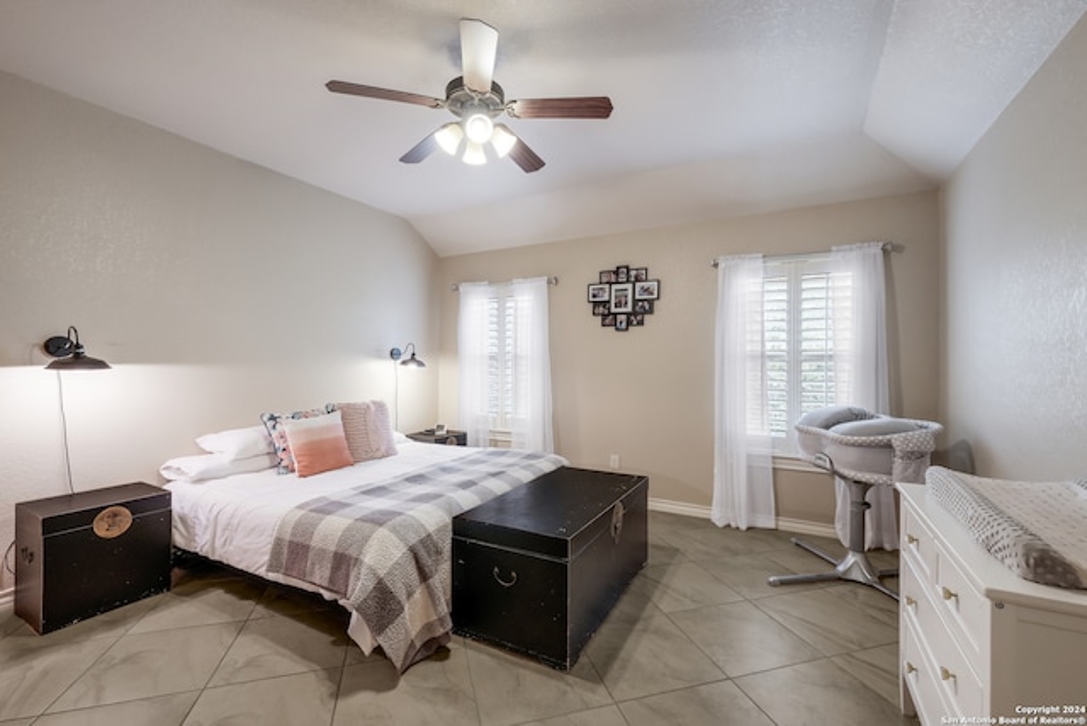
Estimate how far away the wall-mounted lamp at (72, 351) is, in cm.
243.8
